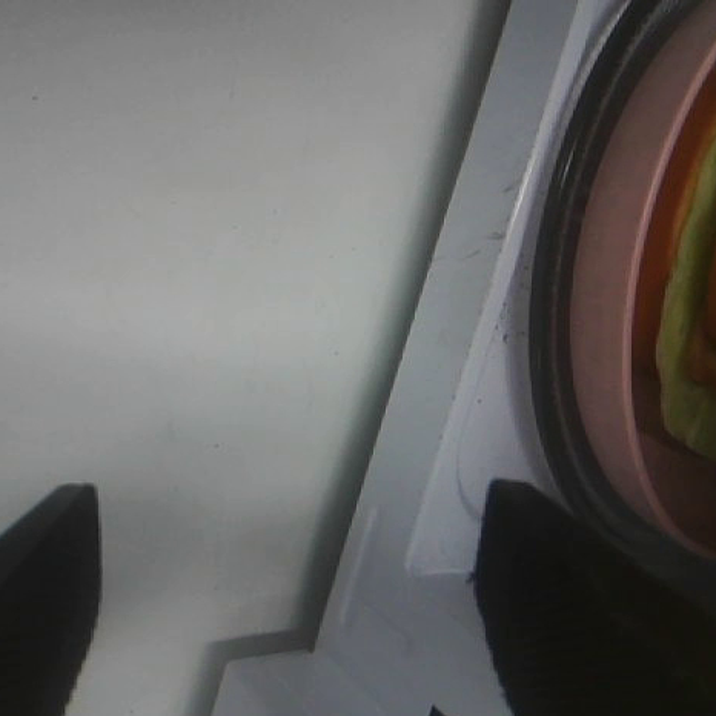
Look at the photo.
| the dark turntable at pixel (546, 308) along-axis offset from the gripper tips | 119 mm |
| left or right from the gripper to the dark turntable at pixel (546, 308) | Right |
